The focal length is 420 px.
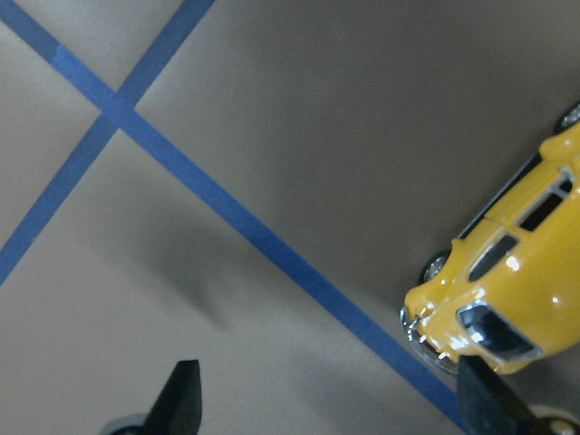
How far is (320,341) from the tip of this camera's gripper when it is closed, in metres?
0.022

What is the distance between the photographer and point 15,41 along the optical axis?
0.179 metres

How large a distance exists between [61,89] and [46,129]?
18 mm

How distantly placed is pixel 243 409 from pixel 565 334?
0.432 feet

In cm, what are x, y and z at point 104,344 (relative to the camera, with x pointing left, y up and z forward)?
(8.6, -5.7, 19.2)

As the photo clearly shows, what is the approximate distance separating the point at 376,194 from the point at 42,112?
0.483 ft

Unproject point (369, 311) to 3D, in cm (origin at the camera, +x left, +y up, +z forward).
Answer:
(-3.3, -3.9, 17.8)

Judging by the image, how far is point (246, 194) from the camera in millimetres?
177

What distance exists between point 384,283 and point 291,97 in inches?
3.38

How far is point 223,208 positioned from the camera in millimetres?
179

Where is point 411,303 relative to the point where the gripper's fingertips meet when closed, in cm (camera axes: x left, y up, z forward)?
(-3.4, 2.5, 0.2)

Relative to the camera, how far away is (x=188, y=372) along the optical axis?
0.135 m

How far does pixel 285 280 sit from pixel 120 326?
0.257 ft

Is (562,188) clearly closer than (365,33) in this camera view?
Yes

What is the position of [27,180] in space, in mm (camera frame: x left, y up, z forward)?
(117, 17, 185)

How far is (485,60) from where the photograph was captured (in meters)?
0.162

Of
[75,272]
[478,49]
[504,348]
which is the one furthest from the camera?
[75,272]

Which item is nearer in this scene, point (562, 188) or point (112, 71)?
point (562, 188)

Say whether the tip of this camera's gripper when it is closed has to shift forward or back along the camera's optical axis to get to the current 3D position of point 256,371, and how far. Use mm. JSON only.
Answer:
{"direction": "forward", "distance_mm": 26}

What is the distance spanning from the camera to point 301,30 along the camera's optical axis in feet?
0.549

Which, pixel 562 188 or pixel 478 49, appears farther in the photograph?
pixel 478 49

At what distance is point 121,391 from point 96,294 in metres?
0.047

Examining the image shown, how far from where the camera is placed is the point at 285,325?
0.599ft

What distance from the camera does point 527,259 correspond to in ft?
0.437

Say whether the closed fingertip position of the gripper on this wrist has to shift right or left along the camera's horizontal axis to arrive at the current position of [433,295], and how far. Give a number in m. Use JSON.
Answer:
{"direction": "right", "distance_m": 0.040}

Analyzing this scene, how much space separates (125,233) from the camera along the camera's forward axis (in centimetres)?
18.4

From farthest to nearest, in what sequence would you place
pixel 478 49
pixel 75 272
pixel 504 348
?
pixel 75 272 > pixel 478 49 > pixel 504 348
